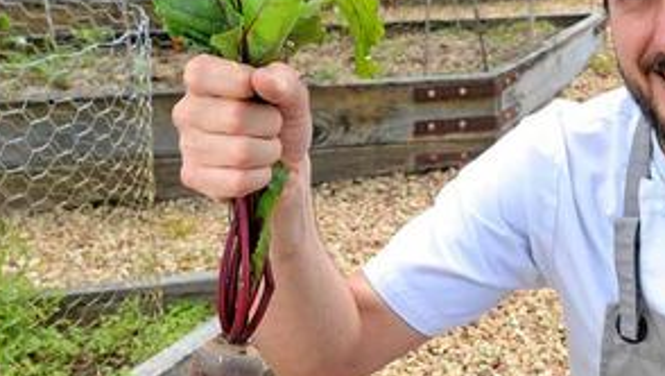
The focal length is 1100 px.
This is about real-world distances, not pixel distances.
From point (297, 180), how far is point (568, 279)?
1.66ft

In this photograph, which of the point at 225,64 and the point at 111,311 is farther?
the point at 111,311

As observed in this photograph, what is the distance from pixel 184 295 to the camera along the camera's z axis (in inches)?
137

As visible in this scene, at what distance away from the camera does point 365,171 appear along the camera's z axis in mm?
4817

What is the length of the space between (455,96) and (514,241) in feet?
9.60

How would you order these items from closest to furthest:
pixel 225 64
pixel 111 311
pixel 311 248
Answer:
pixel 225 64 < pixel 311 248 < pixel 111 311

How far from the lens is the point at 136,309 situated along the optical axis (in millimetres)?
3289

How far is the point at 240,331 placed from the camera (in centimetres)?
151

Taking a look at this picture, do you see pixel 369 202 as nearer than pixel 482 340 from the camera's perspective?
No

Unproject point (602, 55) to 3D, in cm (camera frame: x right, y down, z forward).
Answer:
(158, -77, 632)

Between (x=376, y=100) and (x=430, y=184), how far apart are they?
43cm

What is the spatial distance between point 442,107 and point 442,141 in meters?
0.16

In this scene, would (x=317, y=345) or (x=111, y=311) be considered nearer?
(x=317, y=345)

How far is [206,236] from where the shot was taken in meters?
4.33

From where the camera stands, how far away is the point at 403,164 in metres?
4.82

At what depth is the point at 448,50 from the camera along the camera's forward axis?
5741 millimetres

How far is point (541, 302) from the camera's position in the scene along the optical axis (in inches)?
149

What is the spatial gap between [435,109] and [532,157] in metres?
2.99

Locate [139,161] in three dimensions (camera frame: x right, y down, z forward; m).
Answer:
(-0.69, -0.10, 4.15)

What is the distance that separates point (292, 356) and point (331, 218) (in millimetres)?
2737

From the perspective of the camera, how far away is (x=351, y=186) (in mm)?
4763

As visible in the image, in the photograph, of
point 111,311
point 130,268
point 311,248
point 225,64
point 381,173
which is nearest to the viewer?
point 225,64

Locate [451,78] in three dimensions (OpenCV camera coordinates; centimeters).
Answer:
(51, -47, 469)
